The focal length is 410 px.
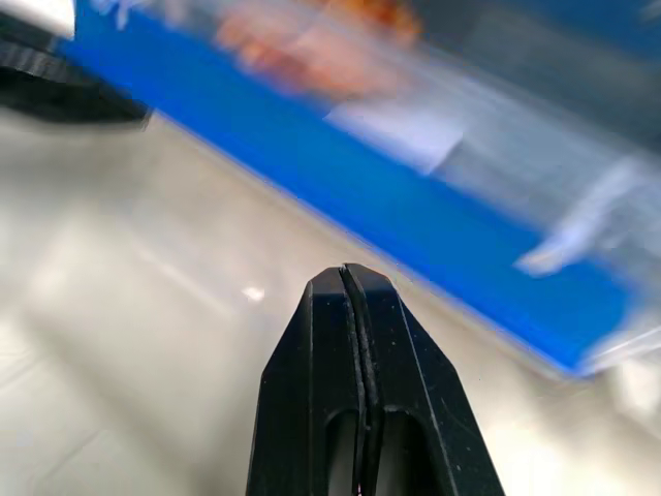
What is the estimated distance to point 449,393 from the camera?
0.06 meters

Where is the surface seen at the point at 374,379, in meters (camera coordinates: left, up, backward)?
(-0.007, -0.020, -0.061)

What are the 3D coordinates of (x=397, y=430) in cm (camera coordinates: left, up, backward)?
(-1.0, -2.6, -5.8)

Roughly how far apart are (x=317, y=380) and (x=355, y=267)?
0.03 meters

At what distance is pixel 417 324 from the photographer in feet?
0.24

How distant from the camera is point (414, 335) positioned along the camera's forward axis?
0.07 m

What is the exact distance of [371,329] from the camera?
0.07 meters

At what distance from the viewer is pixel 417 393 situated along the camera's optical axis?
60mm

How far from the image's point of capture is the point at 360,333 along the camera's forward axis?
0.224ft

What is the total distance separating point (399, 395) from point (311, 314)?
20mm

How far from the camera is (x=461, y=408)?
5.9 centimetres

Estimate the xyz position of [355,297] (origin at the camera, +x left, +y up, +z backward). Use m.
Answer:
(-0.006, -0.009, -0.076)

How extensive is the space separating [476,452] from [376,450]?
1.4 centimetres

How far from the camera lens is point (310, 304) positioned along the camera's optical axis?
0.240ft

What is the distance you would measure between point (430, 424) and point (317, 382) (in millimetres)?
17

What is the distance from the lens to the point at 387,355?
0.06m
